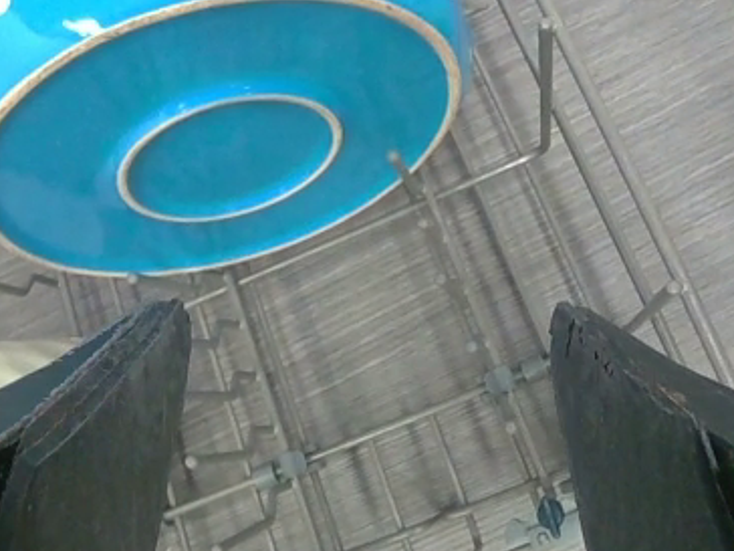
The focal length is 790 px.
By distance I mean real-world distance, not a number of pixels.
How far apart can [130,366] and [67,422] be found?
0.022 metres

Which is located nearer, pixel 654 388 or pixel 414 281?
pixel 654 388

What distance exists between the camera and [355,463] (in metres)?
0.389

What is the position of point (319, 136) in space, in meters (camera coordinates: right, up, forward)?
(-0.017, 0.050, 0.282)

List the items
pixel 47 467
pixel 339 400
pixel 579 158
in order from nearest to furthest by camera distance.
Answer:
1. pixel 47 467
2. pixel 579 158
3. pixel 339 400

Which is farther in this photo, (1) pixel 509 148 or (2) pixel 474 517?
(1) pixel 509 148

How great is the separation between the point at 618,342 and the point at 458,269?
0.272m

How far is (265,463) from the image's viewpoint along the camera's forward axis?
1.300ft

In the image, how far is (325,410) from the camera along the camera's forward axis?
1.301 ft

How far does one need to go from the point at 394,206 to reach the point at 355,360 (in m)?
0.080

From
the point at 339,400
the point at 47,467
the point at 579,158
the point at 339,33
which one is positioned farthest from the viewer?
the point at 339,400

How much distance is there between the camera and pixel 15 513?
0.267 feet

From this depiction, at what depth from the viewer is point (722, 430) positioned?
85mm

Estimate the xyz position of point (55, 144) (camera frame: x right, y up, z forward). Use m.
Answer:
(-0.094, 0.040, 0.239)

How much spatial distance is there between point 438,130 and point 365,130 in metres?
0.033

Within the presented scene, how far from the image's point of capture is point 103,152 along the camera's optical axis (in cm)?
25.1

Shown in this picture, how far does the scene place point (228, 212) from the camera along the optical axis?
12.18 inches

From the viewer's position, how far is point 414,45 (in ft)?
0.819

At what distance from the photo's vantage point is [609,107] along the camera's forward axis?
0.391 metres

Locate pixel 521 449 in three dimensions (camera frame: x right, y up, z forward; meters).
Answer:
(0.072, -0.080, 0.373)

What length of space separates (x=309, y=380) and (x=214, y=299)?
6.7cm

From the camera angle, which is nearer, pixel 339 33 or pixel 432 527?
pixel 339 33

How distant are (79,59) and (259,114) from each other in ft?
0.213
